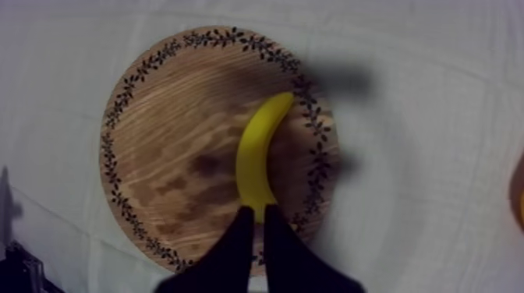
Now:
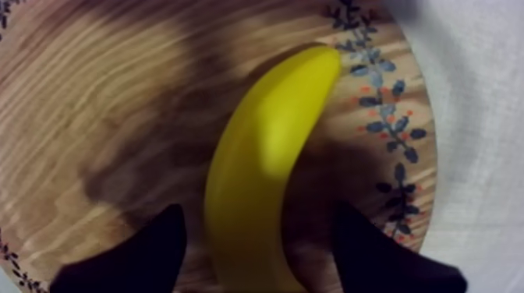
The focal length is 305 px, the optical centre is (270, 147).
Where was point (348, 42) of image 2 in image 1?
[299, 92]
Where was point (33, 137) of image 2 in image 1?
[162, 116]
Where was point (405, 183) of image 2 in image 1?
[322, 151]
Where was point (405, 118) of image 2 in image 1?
[321, 122]
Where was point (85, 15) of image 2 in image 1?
[203, 69]
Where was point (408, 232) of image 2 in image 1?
[326, 177]
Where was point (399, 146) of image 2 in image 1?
[318, 134]
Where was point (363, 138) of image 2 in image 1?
[303, 129]
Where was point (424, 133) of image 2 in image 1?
[330, 129]
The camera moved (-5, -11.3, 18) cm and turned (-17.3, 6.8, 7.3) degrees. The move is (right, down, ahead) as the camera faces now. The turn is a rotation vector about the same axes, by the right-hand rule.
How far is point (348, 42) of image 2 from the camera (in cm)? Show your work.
In image 1: (299, 92)
Lens distortion: too large to triangulate
Estimated depth ≈ 11.3 cm
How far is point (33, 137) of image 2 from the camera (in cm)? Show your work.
In image 1: (162, 116)
Lens distortion: too large to triangulate
Estimated depth ≈ 13.0 cm
